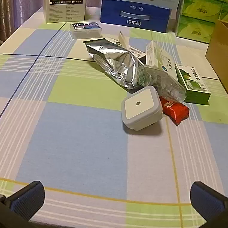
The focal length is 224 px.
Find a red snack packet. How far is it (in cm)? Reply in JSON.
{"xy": [175, 111], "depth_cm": 39.3}
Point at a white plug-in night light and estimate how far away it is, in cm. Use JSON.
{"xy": [141, 109], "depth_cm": 34.9}
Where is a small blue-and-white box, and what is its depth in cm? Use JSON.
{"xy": [86, 28], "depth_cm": 58.8}
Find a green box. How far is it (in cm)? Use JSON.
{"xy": [193, 83], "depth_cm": 45.1}
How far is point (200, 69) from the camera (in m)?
0.566
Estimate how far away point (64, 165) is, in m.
0.303
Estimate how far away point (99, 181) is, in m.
0.293
